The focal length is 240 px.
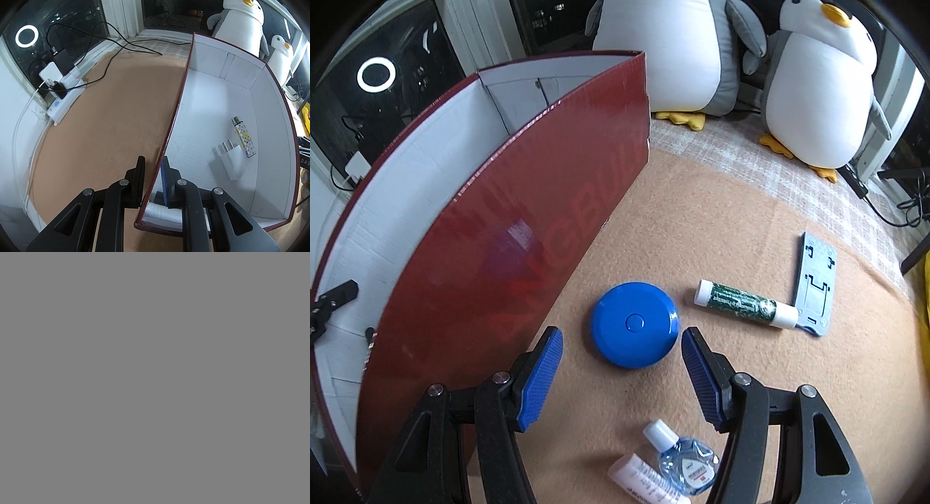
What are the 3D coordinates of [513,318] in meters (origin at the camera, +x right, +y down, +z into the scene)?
(-0.056, 0.026, 0.114)

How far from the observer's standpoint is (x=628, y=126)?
13.4 cm

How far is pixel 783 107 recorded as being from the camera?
152mm

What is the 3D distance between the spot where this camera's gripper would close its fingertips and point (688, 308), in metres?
0.045

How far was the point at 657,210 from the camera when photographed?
6.88 inches

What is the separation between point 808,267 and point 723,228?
0.075 meters

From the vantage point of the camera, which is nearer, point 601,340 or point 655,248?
point 601,340

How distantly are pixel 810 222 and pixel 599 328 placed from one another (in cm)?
19.7

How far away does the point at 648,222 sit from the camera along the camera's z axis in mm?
171

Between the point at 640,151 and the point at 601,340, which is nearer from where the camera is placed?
the point at 601,340

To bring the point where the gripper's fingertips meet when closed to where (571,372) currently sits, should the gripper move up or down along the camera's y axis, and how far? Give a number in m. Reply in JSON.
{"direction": "down", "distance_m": 0.026}

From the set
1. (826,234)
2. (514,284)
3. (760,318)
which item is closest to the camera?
(514,284)

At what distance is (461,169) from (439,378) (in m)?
0.230

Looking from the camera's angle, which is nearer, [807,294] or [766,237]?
[807,294]

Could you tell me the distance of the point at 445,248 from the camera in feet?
0.204

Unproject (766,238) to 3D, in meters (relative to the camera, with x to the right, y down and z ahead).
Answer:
(0.111, -0.023, 0.158)

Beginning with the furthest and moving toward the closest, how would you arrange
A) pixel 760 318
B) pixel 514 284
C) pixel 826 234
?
pixel 826 234, pixel 760 318, pixel 514 284

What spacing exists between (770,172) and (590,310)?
20.9 cm

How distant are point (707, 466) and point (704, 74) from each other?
304 mm

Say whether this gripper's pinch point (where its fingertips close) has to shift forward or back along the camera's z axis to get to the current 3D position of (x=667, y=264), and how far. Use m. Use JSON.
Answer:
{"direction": "forward", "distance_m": 0.027}

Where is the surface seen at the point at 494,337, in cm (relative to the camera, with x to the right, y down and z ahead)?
(-6.3, 3.4, 10.4)

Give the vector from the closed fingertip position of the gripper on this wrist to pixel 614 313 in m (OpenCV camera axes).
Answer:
(-0.005, -0.011, 0.003)

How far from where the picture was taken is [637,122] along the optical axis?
14.2 centimetres

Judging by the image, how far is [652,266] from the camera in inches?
6.18

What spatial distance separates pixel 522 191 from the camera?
8.5 cm

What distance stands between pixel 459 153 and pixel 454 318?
21.7cm

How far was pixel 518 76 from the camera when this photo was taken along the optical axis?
0.494 feet
